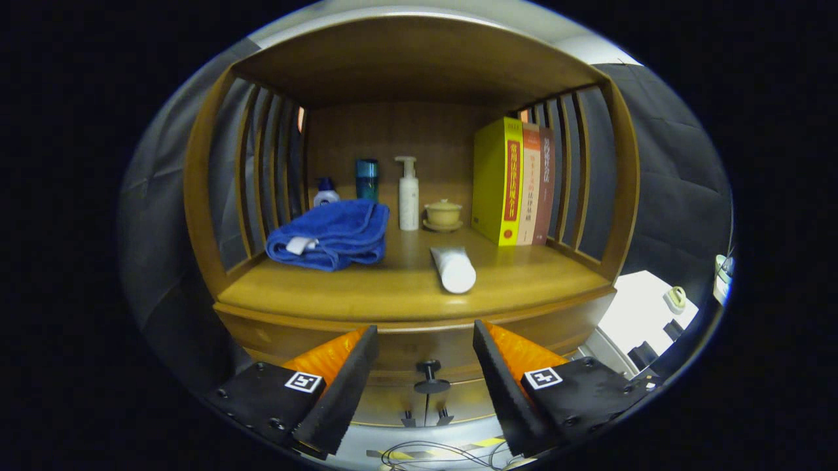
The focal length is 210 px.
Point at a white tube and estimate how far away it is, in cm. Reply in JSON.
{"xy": [453, 269], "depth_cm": 22.2}
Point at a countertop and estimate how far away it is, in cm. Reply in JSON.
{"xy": [393, 288], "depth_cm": 23.8}
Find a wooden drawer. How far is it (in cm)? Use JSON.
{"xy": [419, 347], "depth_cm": 18.3}
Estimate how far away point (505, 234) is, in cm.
38.0
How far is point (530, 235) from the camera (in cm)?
38.5
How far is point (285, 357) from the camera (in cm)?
18.4
